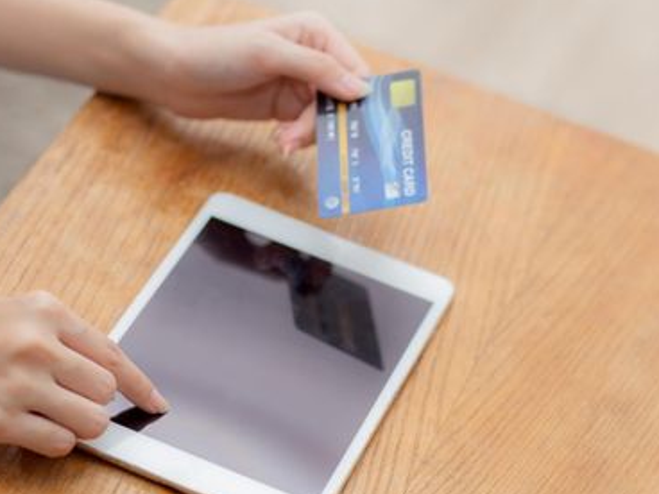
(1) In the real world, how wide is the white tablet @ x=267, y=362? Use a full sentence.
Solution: For the white tablet @ x=267, y=362, the width is 14.1 centimeters.
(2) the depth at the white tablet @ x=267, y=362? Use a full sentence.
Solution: The white tablet @ x=267, y=362 appears at a camera distance of 108.2 centimeters.
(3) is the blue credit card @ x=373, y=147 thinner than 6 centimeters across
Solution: nope
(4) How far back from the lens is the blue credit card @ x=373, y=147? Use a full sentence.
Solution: The camera is separated from the blue credit card @ x=373, y=147 by 113.0 centimeters.
